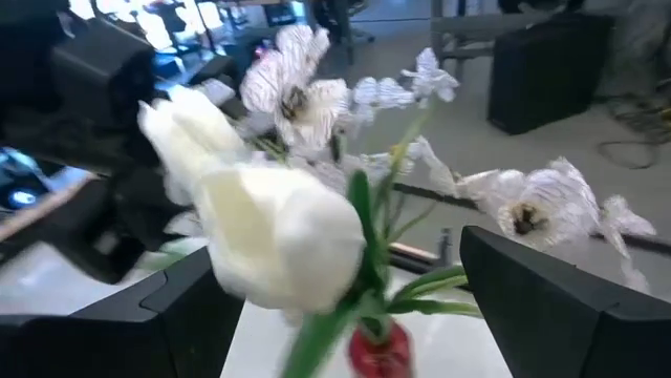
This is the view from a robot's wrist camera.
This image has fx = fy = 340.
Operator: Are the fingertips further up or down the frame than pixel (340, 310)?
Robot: up
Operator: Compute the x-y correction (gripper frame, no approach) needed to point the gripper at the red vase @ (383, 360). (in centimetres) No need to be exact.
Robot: right by 3 cm, down by 16 cm
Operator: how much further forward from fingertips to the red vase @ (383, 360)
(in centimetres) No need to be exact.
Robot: 10 cm
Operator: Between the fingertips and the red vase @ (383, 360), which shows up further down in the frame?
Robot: the red vase @ (383, 360)
